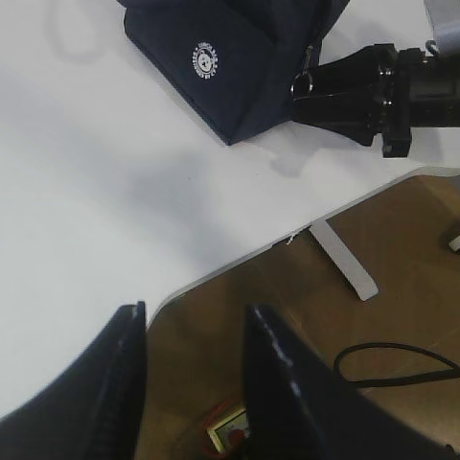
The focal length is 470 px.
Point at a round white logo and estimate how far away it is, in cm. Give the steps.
Location: (204, 57)
Edges: (202, 77), (207, 43)
Apparent size = √((207 - 202)² + (77 - 43)²) = 34 px
True size ≈ 3.3 cm
Depth = focal length × true size / apparent size = 470 × 3.3 / 34 = 45.6 cm
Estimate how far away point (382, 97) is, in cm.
37.8
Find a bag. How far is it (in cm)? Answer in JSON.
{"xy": [232, 55], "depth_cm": 44.0}
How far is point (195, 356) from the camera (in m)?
1.091
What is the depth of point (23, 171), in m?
0.464
